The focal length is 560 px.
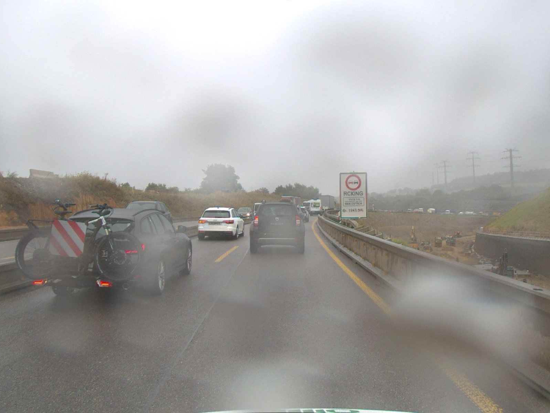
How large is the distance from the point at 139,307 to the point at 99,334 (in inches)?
24.9

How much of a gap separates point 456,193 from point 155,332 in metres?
19.3

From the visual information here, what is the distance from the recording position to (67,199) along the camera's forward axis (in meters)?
50.1

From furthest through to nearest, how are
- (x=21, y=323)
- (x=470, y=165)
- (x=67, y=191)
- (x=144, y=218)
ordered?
(x=67, y=191), (x=470, y=165), (x=144, y=218), (x=21, y=323)

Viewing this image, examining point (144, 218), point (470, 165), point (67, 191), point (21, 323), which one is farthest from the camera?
point (67, 191)

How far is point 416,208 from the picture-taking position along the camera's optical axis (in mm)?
24749

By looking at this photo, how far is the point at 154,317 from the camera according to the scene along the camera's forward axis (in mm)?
7984

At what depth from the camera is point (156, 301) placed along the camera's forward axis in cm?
833

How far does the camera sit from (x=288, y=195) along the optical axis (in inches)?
1001

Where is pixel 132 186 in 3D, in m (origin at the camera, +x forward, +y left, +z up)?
(8.02, 2.05, 0.27)

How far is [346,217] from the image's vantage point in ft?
82.7

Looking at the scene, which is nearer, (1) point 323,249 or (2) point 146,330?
(2) point 146,330

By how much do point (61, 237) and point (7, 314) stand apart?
118 cm

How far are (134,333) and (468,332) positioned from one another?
4.50 metres

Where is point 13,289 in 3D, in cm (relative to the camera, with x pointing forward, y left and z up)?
(757, 353, -107)

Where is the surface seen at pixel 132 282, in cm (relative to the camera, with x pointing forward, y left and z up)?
(830, 212, -107)

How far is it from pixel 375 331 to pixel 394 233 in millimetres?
4244

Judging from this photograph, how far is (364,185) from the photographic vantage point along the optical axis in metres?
25.2

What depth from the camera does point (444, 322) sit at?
273 inches

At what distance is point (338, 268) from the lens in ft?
82.4

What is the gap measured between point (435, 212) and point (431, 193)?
2.70ft

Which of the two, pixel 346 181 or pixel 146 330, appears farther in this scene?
pixel 346 181
